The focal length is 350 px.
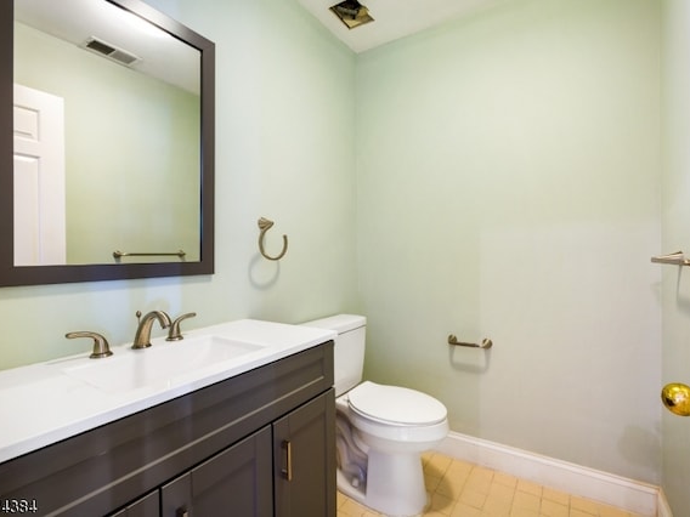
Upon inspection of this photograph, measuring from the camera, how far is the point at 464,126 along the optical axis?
1865 mm

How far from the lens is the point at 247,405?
3.17 ft

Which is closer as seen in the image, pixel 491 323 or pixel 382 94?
pixel 491 323

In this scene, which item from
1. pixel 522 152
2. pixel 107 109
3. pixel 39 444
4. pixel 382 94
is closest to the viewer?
pixel 39 444

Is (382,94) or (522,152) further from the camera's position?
(382,94)

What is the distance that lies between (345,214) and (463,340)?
102 cm

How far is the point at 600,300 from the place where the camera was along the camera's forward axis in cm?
156

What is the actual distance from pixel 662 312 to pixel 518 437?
0.90 metres

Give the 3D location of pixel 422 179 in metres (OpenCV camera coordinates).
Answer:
(0.45, -0.47, 2.01)

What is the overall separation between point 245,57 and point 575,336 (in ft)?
6.54

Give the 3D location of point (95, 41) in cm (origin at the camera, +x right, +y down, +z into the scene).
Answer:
(-78, -68, 112)

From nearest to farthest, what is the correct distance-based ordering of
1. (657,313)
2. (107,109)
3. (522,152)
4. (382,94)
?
(107,109) < (657,313) < (522,152) < (382,94)

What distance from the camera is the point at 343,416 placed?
5.69ft

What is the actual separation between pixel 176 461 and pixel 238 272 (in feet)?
2.74

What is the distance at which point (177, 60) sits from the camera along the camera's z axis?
4.34 ft

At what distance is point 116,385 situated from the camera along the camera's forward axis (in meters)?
1.01

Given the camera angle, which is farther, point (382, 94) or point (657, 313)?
point (382, 94)

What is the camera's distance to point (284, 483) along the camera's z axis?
106cm

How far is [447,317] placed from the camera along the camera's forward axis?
1937 millimetres

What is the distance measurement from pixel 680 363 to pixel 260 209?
5.69 feet

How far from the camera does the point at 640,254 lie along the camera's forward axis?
1.47 metres

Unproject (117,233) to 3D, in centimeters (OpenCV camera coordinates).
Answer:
(-75, -8, 118)

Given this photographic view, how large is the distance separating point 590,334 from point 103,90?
2.18m
